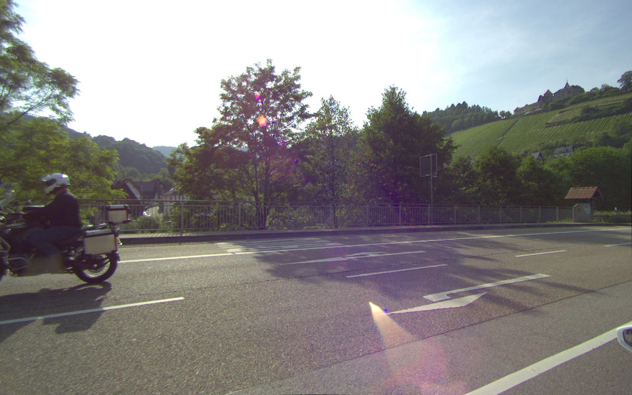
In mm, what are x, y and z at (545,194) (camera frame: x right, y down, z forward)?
(39264, -861, 56079)

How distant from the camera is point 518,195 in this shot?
45.4 metres

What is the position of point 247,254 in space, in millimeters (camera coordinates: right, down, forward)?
(-1831, 1345, 8311)

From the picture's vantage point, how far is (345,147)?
24136 mm

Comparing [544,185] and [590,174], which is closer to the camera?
[544,185]

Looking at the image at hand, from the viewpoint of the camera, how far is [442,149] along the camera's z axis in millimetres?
27572

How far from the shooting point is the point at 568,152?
259 feet

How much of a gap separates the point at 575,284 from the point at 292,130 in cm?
2112

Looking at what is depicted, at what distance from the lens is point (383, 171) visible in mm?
30924

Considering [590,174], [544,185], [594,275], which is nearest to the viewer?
[594,275]

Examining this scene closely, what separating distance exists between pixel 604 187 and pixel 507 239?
278 ft

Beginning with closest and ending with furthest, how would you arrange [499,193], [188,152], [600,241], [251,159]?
[600,241] → [251,159] → [188,152] → [499,193]

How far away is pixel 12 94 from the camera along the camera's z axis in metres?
15.6

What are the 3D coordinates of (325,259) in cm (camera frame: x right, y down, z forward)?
(17, 141, 791)

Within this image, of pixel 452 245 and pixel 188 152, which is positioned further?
pixel 188 152

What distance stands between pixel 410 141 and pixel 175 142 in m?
18.9

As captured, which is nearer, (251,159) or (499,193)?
(251,159)

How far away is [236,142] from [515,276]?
17.5 m

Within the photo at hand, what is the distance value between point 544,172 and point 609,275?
5872 centimetres

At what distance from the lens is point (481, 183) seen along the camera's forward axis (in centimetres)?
4265

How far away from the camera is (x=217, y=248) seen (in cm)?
926

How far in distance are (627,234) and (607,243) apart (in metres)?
5.53

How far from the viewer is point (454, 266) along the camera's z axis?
289 inches
